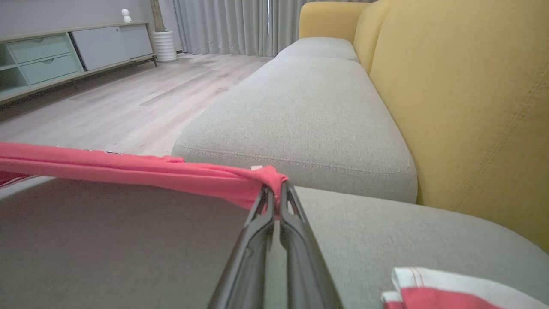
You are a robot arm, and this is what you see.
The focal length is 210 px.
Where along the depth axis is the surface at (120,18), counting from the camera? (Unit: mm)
2343 mm
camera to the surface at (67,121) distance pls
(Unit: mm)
1342 mm
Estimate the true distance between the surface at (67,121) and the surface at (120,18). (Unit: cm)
180.3 cm
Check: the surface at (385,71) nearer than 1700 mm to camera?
yes
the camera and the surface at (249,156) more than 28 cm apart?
yes
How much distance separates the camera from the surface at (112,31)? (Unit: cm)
195.8 cm
